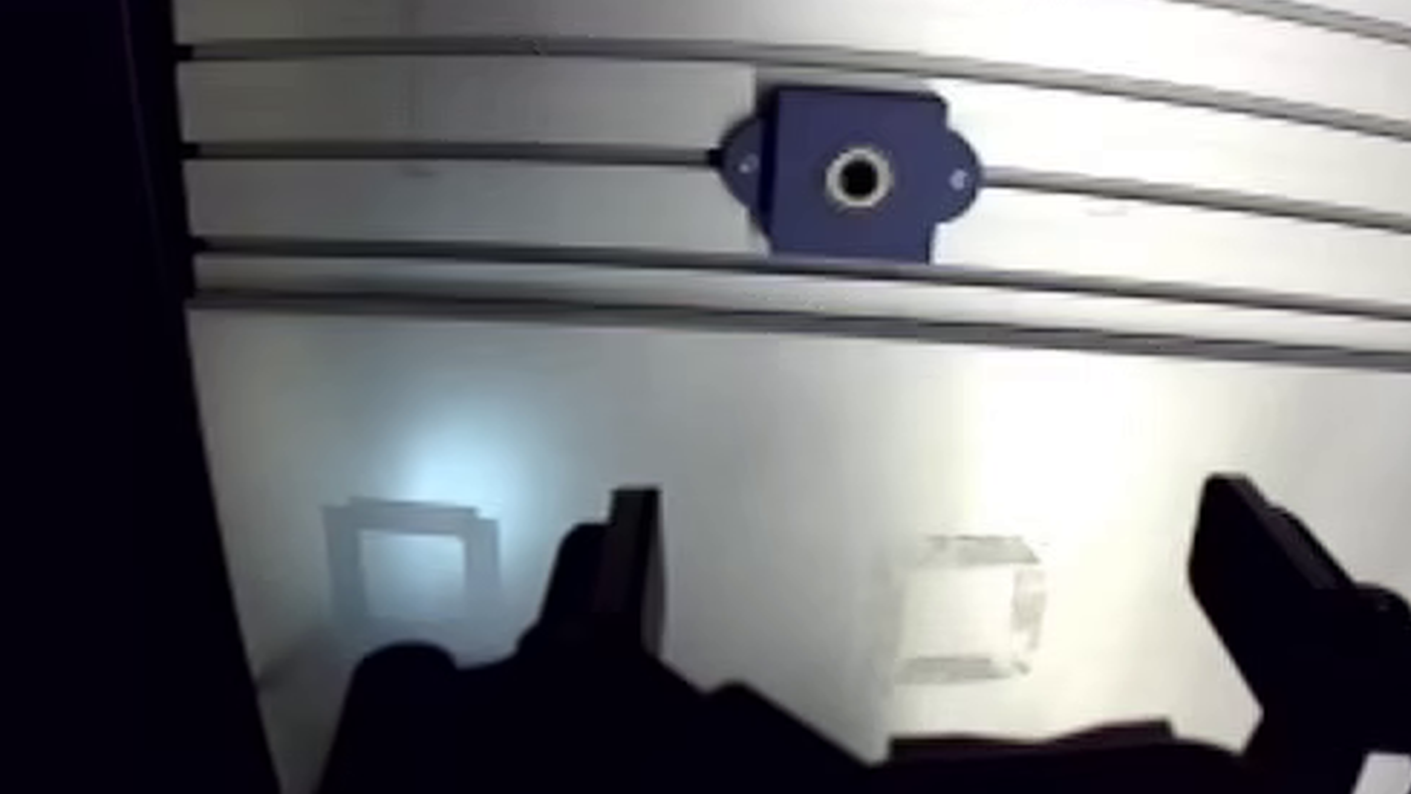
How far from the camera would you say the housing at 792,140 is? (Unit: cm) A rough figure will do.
48 cm from the camera.
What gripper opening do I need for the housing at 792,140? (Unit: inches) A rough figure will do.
Roughly 3 in.
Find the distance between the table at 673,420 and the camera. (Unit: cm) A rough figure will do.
55 cm from the camera.
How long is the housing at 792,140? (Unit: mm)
That's around 125 mm.
